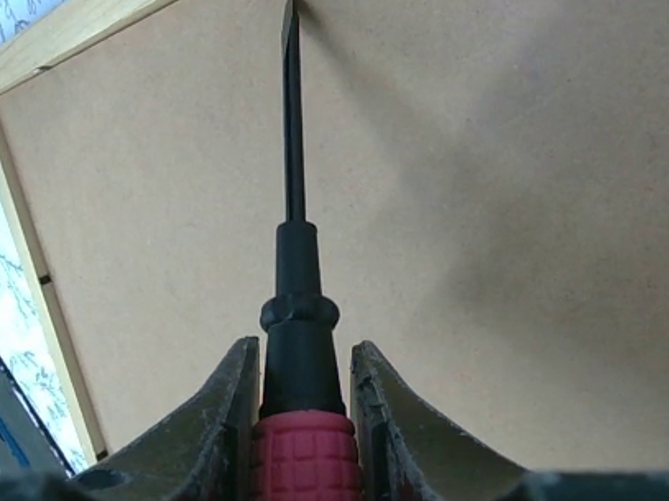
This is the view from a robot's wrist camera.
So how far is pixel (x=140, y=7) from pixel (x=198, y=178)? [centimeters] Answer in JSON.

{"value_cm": 5.6}

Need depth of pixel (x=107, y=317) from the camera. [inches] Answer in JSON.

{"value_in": 11.3}

